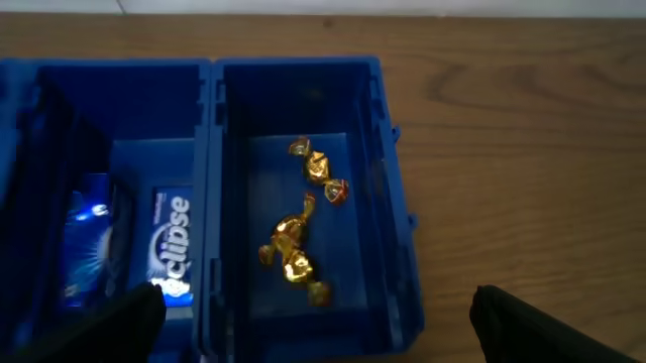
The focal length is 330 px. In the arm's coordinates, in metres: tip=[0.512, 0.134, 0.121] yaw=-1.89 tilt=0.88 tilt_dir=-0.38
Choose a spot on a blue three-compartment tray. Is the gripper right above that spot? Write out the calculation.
Blue three-compartment tray: pixel (183, 126)
Going straight down, the gripper lands at: (306, 303)
Gap right in the image ≈ -0.095 m
Gap up in the image ≈ 0.117 m
Image right, in the arm's axes = (cos(yaw), sin(yaw)) = (cos(-1.89), sin(-1.89)) = (-0.314, -0.949)
Image up, in the arm's axes = (-sin(yaw), cos(yaw)) = (0.949, -0.314)
Move = gap right × image right + gap up × image up = -0.095 × (-0.314, -0.949) + 0.117 × (0.949, -0.314) = (0.141, 0.053) m
Target = tip + move = (0.512, 0.134) + (0.141, 0.053) = (0.653, 0.187) m
Distance to move = √(0.141² + 0.053²) = 0.151 m
Lined up (within 0.02 m)? 0.151 ≥ 0.02, so no
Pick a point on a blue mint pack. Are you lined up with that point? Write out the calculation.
Blue mint pack: pixel (169, 263)
Going straight down, the gripper lands at: (306, 303)
Gap right in the image ≈ -0.082 m
Gap up in the image ≈ 0.019 m
Image right, in the arm's axes = (cos(yaw), sin(yaw)) = (cos(-1.89), sin(-1.89)) = (-0.314, -0.949)
Image up, in the arm's axes = (-sin(yaw), cos(yaw)) = (0.949, -0.314)
Move = gap right × image right + gap up × image up = -0.082 × (-0.314, -0.949) + 0.019 × (0.949, -0.314) = (0.044, 0.072) m
Target = tip + move = (0.512, 0.134) + (0.044, 0.072) = (0.556, 0.206) m
Distance to move = √(0.044² + 0.072²) = 0.084 m
Lined up (within 0.02 m)? 0.084 ≥ 0.02, so no
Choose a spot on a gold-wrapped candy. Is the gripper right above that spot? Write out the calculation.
Gold-wrapped candy: pixel (317, 172)
Going straight down, the gripper lands at: (306, 303)
Gap right in the image ≈ 0.004 m
Gap up in the image ≈ 0.091 m
Image right, in the arm's axes = (cos(yaw), sin(yaw)) = (cos(-1.89), sin(-1.89)) = (-0.314, -0.949)
Image up, in the arm's axes = (-sin(yaw), cos(yaw)) = (0.949, -0.314)
Move = gap right × image right + gap up × image up = 0.004 × (-0.314, -0.949) + 0.091 × (0.949, -0.314) = (0.085, -0.032) m
Target = tip + move = (0.512, 0.134) + (0.085, -0.032) = (0.597, 0.102) m
Distance to move = √(0.085² + (-0.032)²) = 0.091 m
Lined up (within 0.02 m)? 0.091 ≥ 0.02, so no
